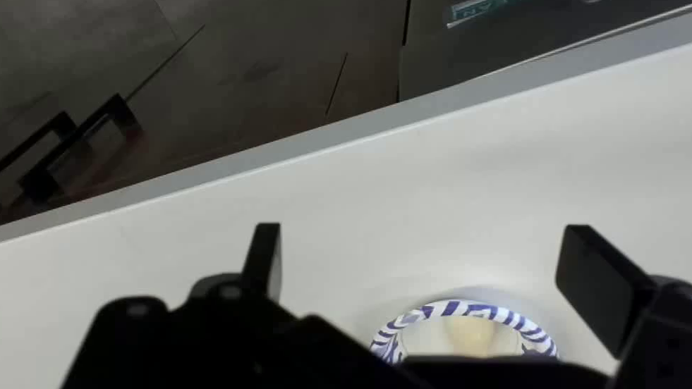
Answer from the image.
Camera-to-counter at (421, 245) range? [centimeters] Roughly 39.8 cm
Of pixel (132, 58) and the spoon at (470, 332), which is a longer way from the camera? Pixel (132, 58)
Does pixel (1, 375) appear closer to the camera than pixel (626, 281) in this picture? No
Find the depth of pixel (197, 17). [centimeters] Roughly 124.5 cm
